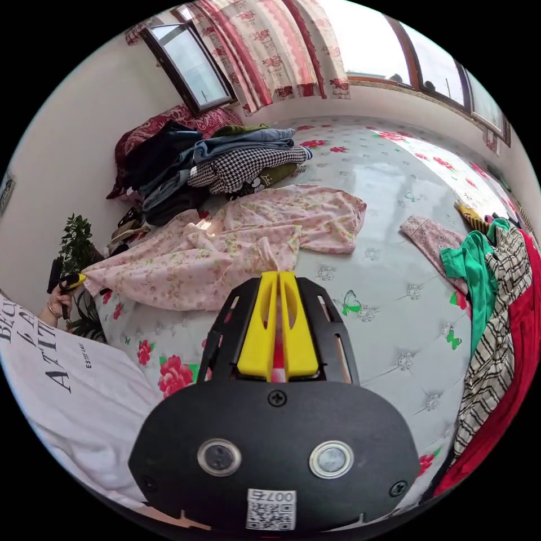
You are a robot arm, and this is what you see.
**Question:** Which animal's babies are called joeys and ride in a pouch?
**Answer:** Kangaroos have babies called joeys that ride in a pouch, as do some other marsupials.

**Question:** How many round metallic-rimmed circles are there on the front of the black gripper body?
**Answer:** There are two.

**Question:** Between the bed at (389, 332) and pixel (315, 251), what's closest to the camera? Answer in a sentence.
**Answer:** From the camera's viewpoint, the closer of the bed at (389, 332) and pixel (315, 251) is the bed at (389, 332).

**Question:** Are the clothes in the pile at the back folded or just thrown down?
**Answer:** Most of them are folded and stacked.

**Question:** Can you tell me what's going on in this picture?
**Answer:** A gripper with yellow fingertips is held over a flower-patterned surface with a pink floral garment spread out on it, a stack of folded clothes behind, more clothes heaped on the right, and a person in a white printed top at the left.

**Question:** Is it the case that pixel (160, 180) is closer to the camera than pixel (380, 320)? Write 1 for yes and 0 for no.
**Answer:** 0

